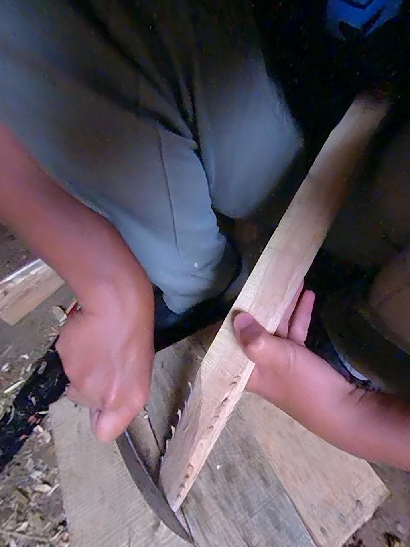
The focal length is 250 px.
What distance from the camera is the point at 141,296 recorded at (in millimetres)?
213

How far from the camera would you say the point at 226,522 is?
0.726ft

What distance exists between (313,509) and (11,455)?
0.38 metres

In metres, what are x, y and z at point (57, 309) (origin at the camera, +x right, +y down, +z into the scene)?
(-0.283, 0.070, 0.486)

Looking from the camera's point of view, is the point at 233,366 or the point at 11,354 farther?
the point at 11,354

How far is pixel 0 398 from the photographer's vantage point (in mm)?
388

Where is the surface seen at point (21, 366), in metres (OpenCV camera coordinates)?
(-0.307, 0.154, 0.421)

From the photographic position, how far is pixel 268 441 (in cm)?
26.4

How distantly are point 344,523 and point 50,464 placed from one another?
13.69 inches

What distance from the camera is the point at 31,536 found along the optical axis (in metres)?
0.29

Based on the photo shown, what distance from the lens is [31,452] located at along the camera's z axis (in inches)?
13.48

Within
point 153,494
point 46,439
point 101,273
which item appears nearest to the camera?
point 101,273

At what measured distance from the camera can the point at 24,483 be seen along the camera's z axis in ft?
1.05

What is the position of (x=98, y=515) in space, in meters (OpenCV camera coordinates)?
(-0.093, 0.212, 0.221)

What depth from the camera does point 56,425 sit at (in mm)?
264

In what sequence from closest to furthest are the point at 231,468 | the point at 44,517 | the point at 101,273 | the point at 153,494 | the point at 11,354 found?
the point at 101,273, the point at 153,494, the point at 231,468, the point at 44,517, the point at 11,354

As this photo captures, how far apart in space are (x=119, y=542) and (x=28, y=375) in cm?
30.3

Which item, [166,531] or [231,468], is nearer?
[166,531]

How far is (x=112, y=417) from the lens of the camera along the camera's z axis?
8.45 inches

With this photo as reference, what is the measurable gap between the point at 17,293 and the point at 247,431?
1.473ft

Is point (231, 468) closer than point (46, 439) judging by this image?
Yes

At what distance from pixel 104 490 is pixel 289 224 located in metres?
0.29

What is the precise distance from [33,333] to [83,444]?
11.29 inches
